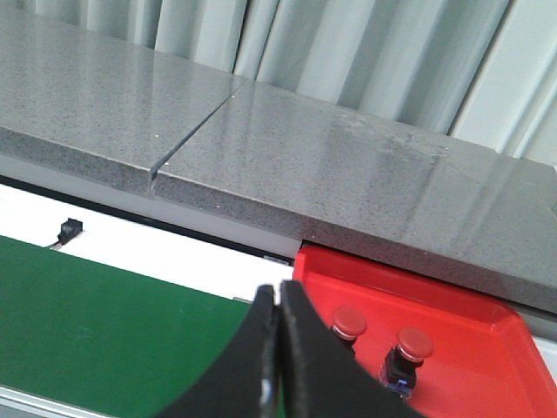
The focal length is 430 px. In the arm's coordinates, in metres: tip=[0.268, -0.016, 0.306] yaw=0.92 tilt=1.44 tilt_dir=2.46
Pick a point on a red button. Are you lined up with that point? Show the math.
Red button: at (349, 321)
Where the gripper would land if lowered vertically: below the picture
Error right in the picture ≈ 0.115 m
Error up in the picture ≈ 0.238 m
Picture right, in the arm's axes = (cos(yaw), sin(yaw)) = (cos(0.92), sin(0.92)) = (0.606, 0.796)
Picture up, in the arm's axes = (-sin(yaw), cos(yaw)) = (-0.796, 0.606)
Move = error right × picture right + error up × picture up = 0.115 × (0.606, 0.796) + 0.238 × (-0.796, 0.606) = (-0.120, 0.236) m
Goal = tip + move = (0.268, -0.016) + (-0.120, 0.236) = (0.148, 0.220) m
Length of the move = √((-0.120)² + 0.236²) = 0.265 m
Lined up (within 0.02 m)? 0.265 ≥ 0.02, so no
